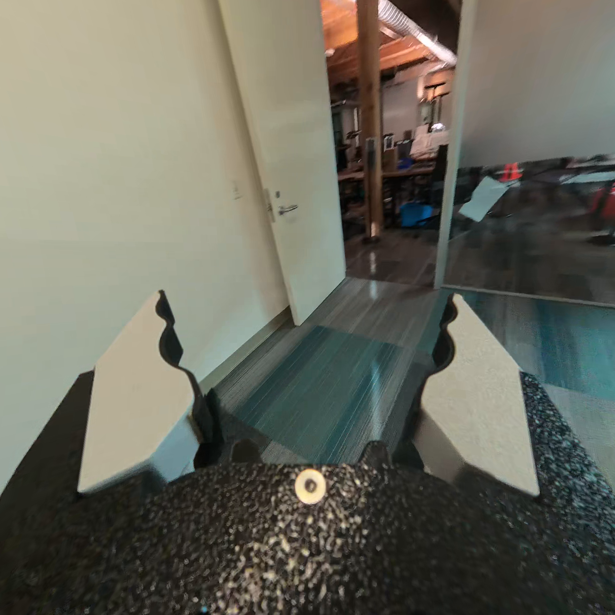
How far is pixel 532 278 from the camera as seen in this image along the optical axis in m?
2.167

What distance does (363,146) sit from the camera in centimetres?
316.1

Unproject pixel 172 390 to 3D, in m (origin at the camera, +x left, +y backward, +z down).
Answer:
(0.038, -0.073, 0.024)

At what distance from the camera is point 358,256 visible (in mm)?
3196

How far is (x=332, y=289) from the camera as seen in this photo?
2.494 m

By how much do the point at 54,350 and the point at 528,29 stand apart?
2730 mm

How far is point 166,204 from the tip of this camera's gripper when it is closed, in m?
1.398

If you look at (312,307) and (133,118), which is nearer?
(133,118)

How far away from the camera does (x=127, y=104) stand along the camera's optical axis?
1.067 m

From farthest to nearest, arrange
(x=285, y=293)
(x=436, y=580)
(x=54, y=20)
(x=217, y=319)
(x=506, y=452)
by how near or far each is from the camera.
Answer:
(x=285, y=293)
(x=217, y=319)
(x=54, y=20)
(x=506, y=452)
(x=436, y=580)

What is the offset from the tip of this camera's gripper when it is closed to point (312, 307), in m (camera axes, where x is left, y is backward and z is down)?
(-0.040, -2.076, 0.019)

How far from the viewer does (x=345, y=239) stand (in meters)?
3.861

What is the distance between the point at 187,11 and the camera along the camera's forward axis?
1.197 meters

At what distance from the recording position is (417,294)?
7.402 ft

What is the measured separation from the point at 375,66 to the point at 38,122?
10.354ft

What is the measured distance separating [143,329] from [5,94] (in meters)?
1.326

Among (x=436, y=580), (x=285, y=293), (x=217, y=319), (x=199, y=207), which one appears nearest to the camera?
(x=436, y=580)

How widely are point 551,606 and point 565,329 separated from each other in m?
2.251

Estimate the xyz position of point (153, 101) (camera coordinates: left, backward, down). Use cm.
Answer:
(68.3, -114.3, -91.5)

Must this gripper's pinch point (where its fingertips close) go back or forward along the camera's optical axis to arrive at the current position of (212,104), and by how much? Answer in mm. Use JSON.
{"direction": "forward", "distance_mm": 1216}

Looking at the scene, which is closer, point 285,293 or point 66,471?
point 66,471

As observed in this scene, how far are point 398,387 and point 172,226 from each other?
4.862 ft

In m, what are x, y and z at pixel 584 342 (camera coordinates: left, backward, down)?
(-1.625, -1.514, 0.206)

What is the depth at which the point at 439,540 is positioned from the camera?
43mm

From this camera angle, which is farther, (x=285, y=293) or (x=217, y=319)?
(x=285, y=293)

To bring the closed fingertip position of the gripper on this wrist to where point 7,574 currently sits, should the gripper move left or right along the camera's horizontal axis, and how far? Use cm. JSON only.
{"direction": "left", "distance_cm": 4.9}

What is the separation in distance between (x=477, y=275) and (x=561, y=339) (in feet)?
3.052
